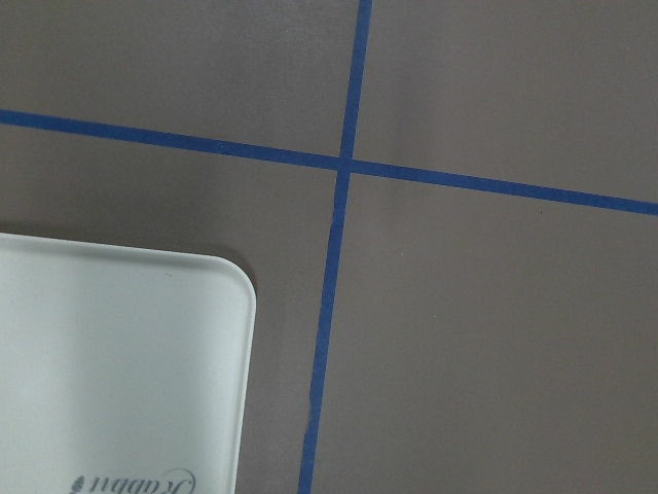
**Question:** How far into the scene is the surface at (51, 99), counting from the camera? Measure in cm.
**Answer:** It's roughly 33.6 centimeters from the lens.

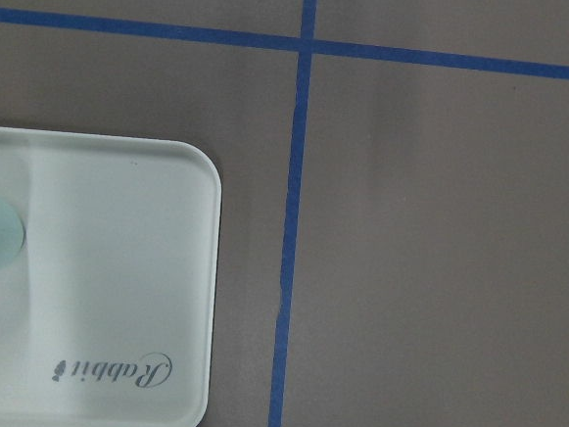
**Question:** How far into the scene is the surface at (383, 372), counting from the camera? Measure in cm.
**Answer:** It's roughly 35.7 centimeters from the lens.

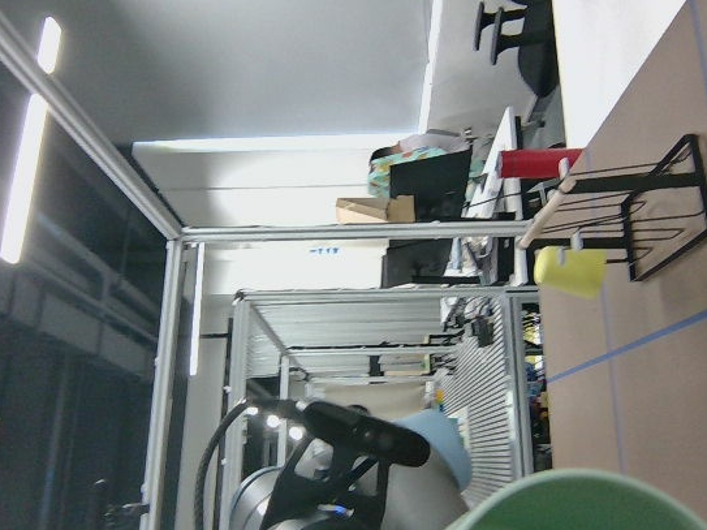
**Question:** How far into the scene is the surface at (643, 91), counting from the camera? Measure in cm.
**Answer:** It's roughly 90.3 centimeters from the lens.

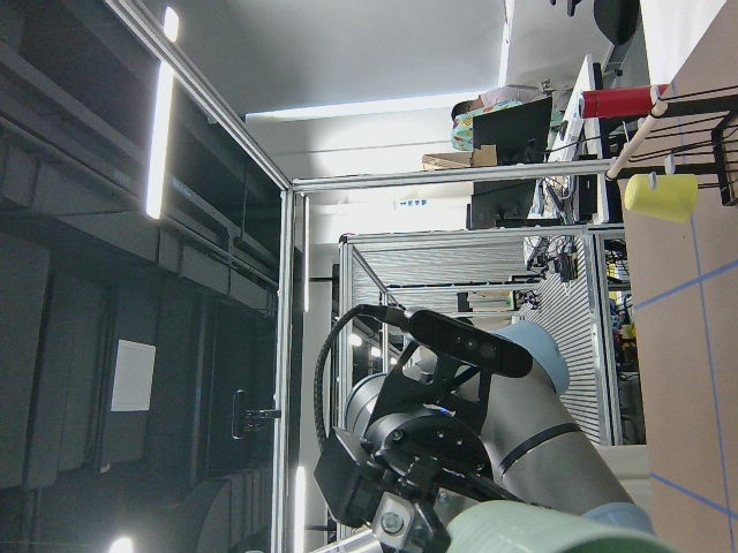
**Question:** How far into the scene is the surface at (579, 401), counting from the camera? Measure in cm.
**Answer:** It's roughly 216.9 centimeters from the lens.

